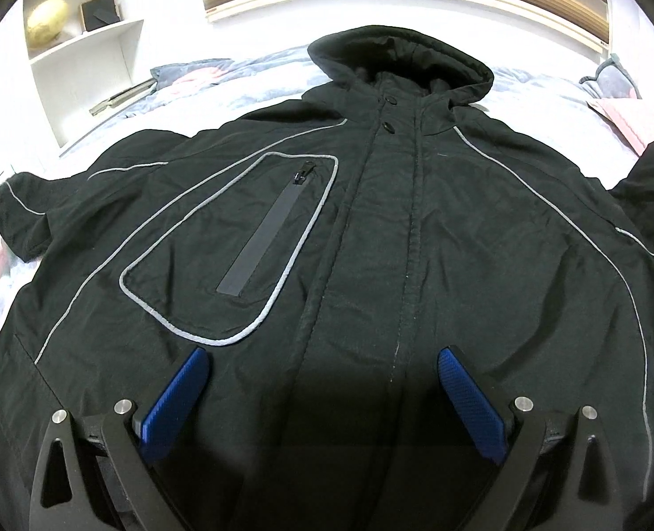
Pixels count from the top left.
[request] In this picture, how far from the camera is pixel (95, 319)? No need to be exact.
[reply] 13 cm
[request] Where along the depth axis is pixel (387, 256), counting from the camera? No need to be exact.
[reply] 15 cm
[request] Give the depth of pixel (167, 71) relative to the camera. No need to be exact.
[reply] 75 cm
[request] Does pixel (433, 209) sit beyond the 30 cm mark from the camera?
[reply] no
